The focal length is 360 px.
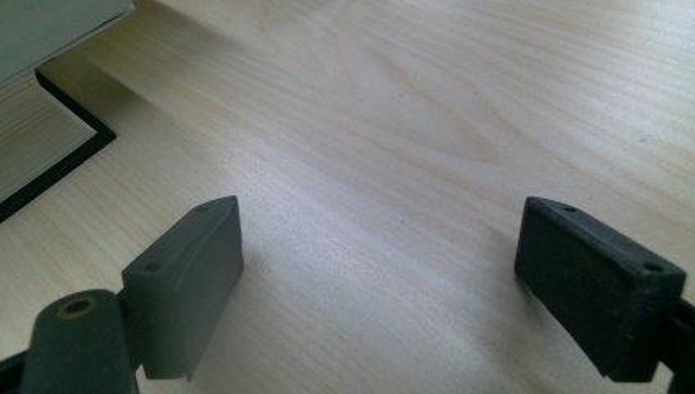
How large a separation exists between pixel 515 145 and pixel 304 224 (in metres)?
0.08

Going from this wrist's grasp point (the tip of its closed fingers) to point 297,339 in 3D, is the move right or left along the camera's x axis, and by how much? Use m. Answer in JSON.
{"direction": "left", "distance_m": 0.022}

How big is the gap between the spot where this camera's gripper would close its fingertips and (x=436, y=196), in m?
0.02

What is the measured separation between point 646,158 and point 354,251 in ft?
0.35

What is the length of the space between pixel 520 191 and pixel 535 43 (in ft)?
0.25

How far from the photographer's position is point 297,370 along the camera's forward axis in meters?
0.09

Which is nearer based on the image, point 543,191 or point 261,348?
point 261,348

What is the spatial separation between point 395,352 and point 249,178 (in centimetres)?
6.9

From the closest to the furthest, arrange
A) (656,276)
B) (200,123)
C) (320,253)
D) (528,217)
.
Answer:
(656,276) < (528,217) < (320,253) < (200,123)

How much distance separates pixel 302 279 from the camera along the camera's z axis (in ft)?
0.33

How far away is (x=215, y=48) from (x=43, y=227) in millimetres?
91

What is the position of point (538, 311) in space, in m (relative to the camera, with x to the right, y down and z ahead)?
(0.052, 0.031, 0.097)

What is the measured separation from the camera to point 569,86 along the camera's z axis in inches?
5.41

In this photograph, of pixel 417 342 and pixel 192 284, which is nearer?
pixel 192 284

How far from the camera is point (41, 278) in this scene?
4.03 inches

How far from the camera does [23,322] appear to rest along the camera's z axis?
0.316ft

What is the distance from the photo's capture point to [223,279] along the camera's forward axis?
0.261 feet

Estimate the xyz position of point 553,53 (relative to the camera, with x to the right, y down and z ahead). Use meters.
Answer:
(0.085, -0.059, 0.146)

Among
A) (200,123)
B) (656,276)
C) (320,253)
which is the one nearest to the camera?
(656,276)

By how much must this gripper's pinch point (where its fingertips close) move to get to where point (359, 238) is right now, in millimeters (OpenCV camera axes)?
(-5, 6, -5)

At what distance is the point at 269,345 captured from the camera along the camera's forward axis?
9.3 centimetres

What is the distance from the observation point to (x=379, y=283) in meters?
0.10

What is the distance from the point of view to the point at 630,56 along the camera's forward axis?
0.476 ft

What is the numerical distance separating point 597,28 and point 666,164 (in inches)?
2.79

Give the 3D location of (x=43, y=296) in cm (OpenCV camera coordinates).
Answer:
(-8.6, 2.8, 10.0)

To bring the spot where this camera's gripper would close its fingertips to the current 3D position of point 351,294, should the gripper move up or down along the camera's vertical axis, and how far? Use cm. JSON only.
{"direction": "down", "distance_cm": 2.1}
